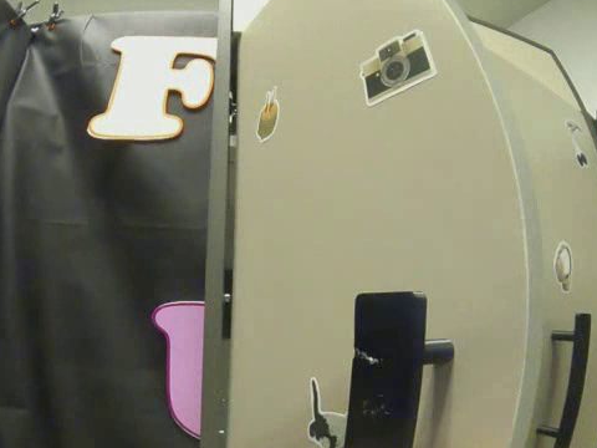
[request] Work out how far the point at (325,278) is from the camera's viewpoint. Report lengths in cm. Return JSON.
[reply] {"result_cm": 22.2}
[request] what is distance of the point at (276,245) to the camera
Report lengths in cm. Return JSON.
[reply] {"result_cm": 27.5}
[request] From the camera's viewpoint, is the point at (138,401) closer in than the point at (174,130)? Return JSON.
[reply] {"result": true}
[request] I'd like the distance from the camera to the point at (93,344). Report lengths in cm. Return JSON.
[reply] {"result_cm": 59.4}
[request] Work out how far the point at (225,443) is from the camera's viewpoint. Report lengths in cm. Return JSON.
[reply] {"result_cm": 28.5}
